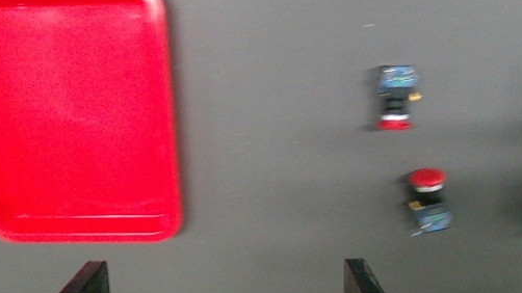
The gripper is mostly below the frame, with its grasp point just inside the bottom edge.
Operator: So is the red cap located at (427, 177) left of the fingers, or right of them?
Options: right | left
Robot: right
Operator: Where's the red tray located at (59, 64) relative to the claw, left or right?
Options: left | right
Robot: left
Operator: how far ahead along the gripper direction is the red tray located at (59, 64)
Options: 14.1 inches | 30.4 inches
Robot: 14.1 inches
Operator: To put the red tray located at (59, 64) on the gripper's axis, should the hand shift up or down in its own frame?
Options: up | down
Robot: up
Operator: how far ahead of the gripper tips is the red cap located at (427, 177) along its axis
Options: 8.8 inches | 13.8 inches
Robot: 13.8 inches
